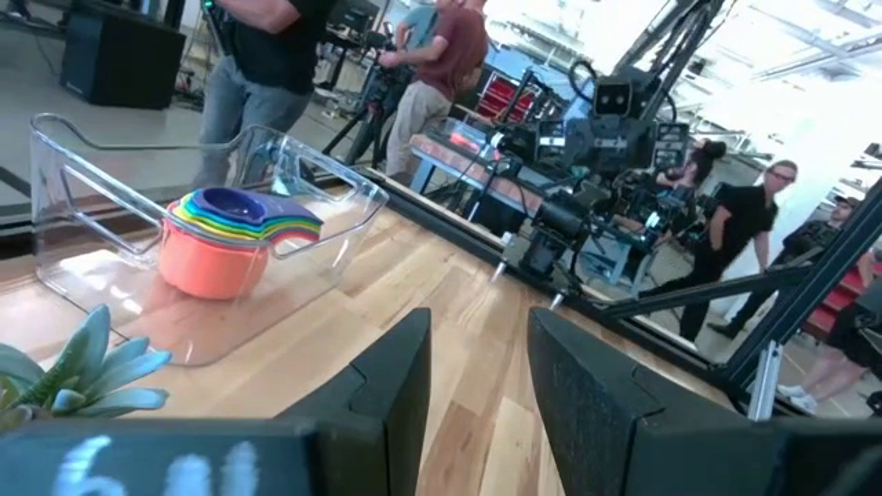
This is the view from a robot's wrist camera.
Compared with the fingertips, the cups seen at 226,237 sits off to the side by 17.5 cm left.
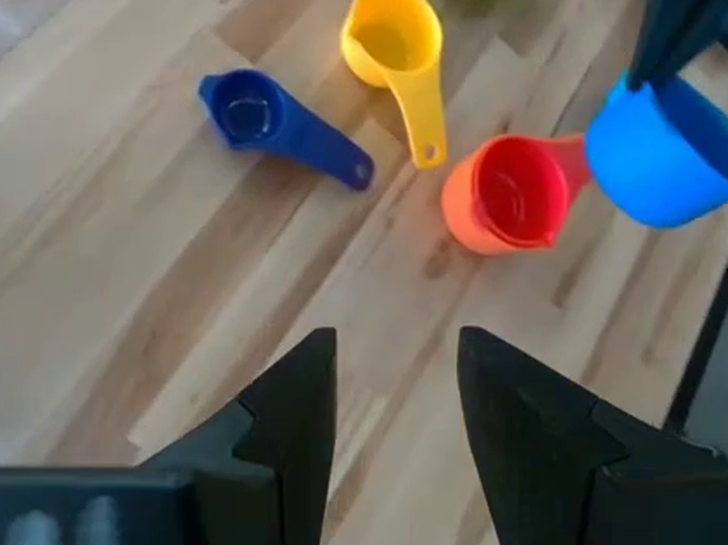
Compared with the fingertips, the red cup seen at 509,196 sits off to the side by 11.0 cm right.
